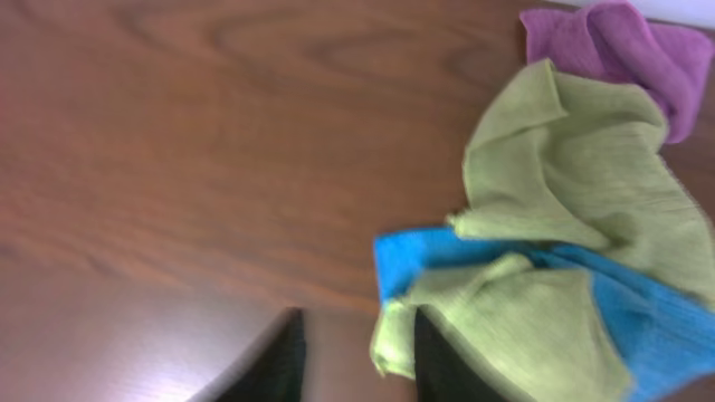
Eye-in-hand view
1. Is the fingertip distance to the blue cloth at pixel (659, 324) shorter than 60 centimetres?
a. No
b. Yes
b
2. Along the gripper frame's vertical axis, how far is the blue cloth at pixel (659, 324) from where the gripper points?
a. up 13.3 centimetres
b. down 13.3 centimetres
b
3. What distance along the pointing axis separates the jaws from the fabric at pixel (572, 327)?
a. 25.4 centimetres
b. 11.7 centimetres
b
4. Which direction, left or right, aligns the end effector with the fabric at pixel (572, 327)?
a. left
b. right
b
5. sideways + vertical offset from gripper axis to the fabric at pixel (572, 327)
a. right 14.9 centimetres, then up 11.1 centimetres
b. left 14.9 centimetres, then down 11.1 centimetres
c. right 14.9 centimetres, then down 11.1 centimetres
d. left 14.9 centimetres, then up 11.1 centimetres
c
